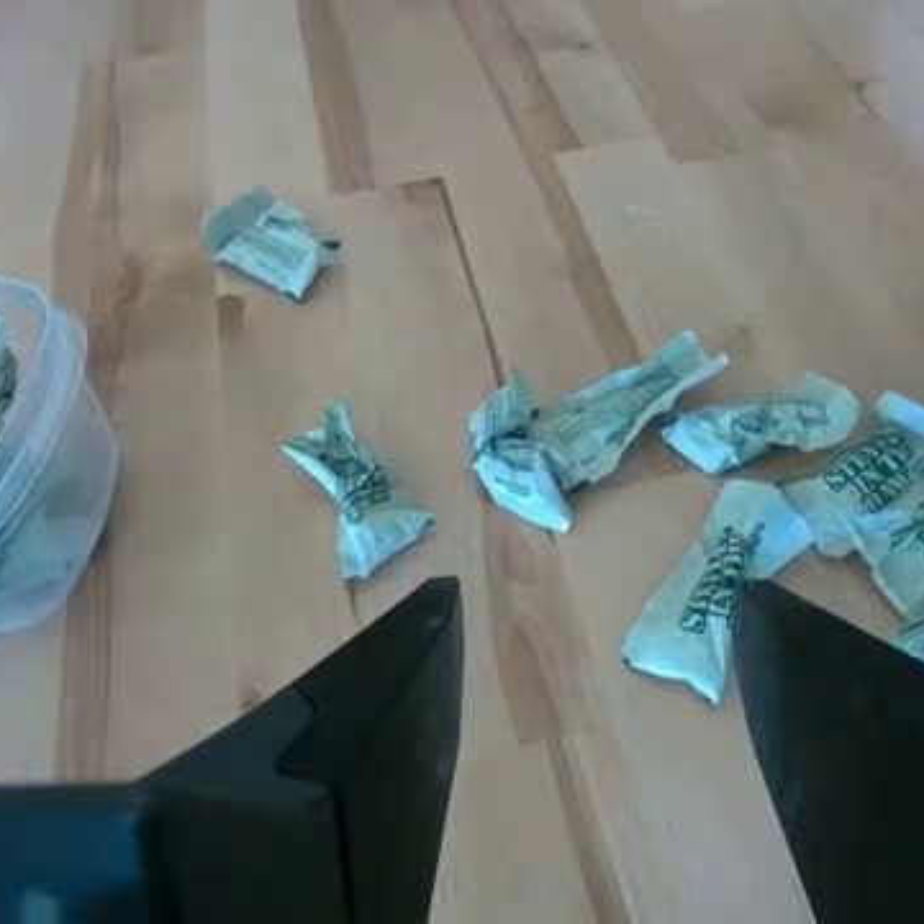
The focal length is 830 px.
How far should the hand move laterally to line up with the packet located at x=755, y=535? In inches, please. Round it. Spell it out. -> right two inches
Ignoring left-right and up-down, how far ahead of the fingers along the tool axis is the packet located at x=755, y=535? In inches, please. Round it. Spell it out. -> four inches
